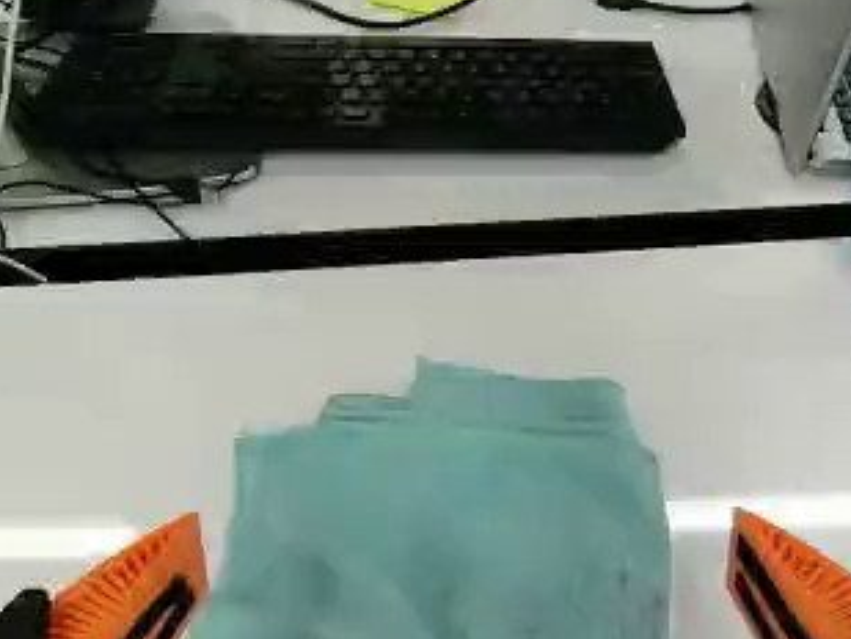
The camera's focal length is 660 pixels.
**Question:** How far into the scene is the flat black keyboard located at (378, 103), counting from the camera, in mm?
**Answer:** Depth: 445 mm.

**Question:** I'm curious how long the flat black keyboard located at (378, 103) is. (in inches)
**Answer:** Estimated 17.0 in.

